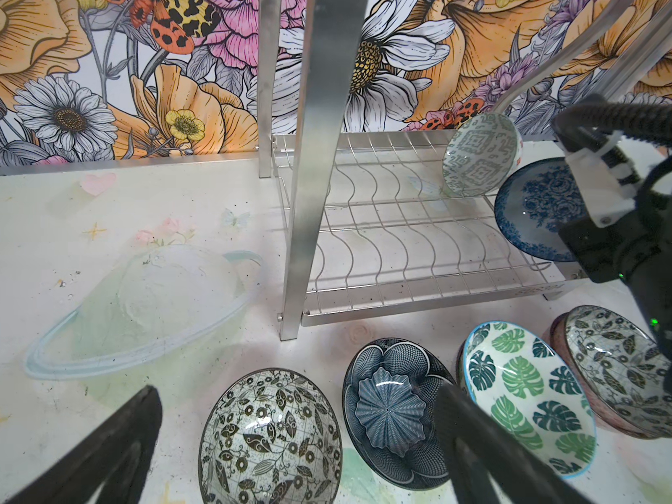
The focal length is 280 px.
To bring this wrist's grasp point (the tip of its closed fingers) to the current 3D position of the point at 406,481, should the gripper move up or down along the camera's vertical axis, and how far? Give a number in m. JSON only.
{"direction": "down", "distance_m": 0.128}

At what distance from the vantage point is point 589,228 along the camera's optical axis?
274 mm

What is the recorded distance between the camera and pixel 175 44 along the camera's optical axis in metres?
0.358

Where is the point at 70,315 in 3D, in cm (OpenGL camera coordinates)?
(-31.4, -7.1, -29.8)

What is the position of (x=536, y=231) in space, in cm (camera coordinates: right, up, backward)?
(25.2, 2.6, -39.7)

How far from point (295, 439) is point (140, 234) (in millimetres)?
321

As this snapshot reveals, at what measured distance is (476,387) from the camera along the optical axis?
32.6 cm

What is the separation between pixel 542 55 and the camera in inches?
22.15

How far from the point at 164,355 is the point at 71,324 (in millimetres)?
118

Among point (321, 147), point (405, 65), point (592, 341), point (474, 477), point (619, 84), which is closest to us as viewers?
point (474, 477)

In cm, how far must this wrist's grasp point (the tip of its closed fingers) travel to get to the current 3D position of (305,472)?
22.3

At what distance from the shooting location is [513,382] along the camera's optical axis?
0.340 metres

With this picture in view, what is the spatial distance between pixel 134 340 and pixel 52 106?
36.1 centimetres

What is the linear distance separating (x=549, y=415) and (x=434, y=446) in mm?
123

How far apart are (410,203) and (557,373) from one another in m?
0.278

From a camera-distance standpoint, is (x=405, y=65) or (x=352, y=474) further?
(x=405, y=65)

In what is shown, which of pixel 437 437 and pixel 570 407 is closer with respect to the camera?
pixel 437 437

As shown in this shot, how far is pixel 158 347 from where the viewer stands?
0.303m

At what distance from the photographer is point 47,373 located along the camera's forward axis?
0.871ft

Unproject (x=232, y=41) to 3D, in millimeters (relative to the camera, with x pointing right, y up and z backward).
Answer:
(-149, 281, -378)

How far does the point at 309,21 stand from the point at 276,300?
0.999 feet

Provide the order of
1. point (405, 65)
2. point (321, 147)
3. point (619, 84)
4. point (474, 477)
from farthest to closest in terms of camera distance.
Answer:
point (619, 84) → point (405, 65) → point (321, 147) → point (474, 477)

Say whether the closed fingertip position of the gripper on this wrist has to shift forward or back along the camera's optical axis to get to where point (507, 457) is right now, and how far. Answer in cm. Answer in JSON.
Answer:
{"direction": "back", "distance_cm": 2.1}

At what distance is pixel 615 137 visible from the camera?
0.768ft

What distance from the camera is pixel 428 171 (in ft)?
1.811

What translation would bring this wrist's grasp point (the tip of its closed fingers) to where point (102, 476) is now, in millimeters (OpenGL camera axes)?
(-41, -1, 34)
